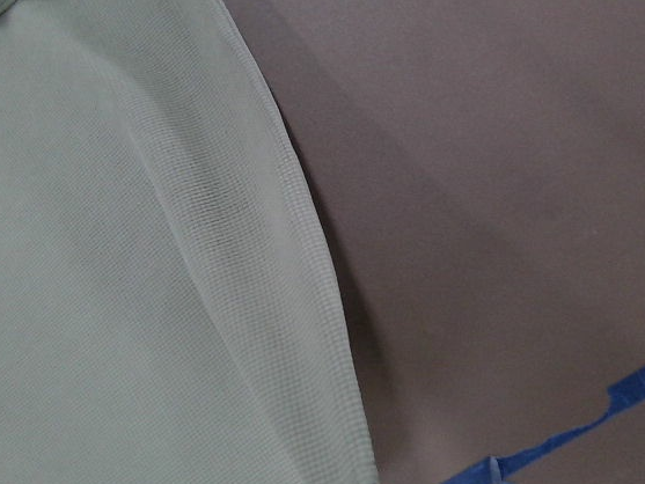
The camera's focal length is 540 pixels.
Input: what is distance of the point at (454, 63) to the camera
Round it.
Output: 9 inches.
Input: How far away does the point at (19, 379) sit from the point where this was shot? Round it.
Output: 11 inches.
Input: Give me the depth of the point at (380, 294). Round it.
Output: 9 inches.
